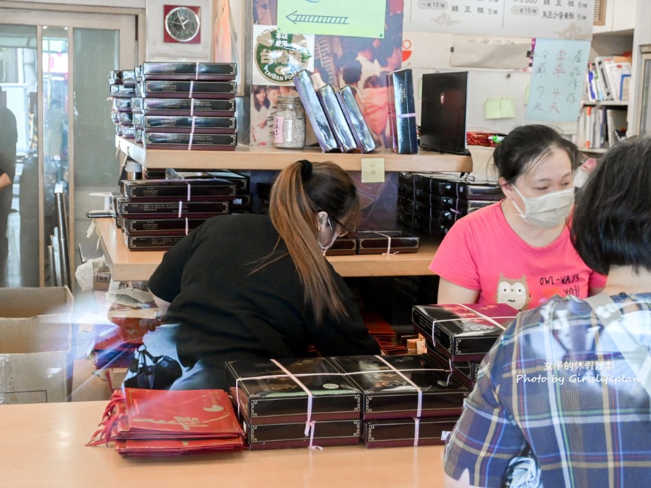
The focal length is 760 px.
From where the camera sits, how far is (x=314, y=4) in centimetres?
303

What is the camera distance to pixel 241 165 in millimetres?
2732

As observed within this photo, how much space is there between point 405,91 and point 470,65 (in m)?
1.60

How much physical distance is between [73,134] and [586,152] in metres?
4.15

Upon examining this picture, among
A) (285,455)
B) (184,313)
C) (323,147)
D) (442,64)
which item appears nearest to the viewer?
(285,455)

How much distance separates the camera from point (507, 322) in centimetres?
166

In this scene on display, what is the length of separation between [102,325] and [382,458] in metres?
1.72

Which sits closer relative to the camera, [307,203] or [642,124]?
[307,203]

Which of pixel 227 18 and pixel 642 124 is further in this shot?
pixel 642 124

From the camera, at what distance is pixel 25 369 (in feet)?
7.77

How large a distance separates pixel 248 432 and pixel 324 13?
200cm

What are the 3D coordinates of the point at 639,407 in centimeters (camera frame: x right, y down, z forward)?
(42, 22, 102)

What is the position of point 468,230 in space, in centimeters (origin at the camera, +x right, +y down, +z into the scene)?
(44, -4, 236)

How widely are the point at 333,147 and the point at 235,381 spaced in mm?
1423

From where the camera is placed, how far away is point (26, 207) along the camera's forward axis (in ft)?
20.0

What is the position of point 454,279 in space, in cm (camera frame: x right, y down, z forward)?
(40, 11, 234)

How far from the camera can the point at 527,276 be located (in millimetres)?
2326

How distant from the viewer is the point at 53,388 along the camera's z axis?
2394 millimetres

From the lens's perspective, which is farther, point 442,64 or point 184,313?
point 442,64

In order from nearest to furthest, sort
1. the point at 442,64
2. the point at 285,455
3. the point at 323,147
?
the point at 285,455 < the point at 323,147 < the point at 442,64

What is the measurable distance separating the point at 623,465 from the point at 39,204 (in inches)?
227

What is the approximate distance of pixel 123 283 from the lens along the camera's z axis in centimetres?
336

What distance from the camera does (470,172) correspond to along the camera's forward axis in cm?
299
